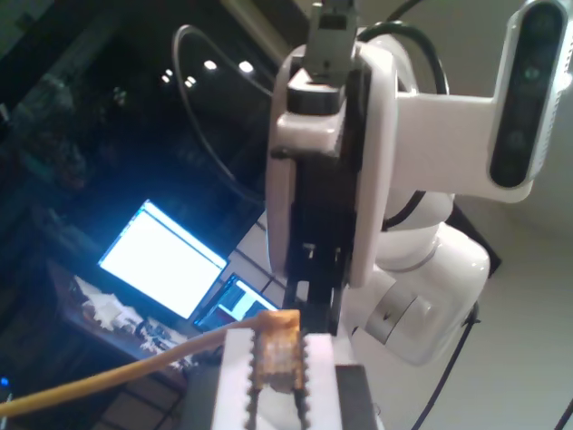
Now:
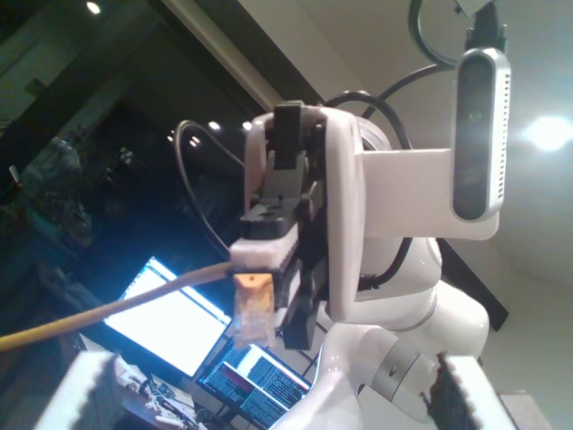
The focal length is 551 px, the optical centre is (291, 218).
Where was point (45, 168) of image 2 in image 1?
[37, 107]
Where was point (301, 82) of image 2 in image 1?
[301, 21]
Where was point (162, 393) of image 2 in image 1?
[158, 334]
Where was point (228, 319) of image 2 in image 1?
[224, 264]
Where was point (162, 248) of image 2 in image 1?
[158, 191]
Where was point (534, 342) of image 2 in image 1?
[526, 290]
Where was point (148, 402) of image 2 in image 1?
[143, 343]
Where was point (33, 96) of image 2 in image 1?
[22, 31]
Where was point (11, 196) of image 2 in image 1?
[2, 135]
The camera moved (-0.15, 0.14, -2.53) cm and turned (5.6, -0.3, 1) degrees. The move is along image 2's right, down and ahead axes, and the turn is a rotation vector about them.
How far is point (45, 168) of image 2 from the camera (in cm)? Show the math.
In image 1: (37, 107)
Lens distortion: small
Corrected for the turn = (37, 107) rotated by (-5.6, 0.3, -1) degrees = (43, 167)
Shift in x = 43 − 45 = -2 px, too small to triangulate
Estimated depth ≈ 308.3 cm
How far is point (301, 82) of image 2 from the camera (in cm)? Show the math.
In image 1: (301, 21)
Lens distortion: small
Corrected for the turn = (301, 21) rotated by (-5.6, 0.3, -1) degrees = (301, 80)
Shift in y = 80 − 82 = -2 px, too small to triangulate
Estimated depth ≈ 303.5 cm
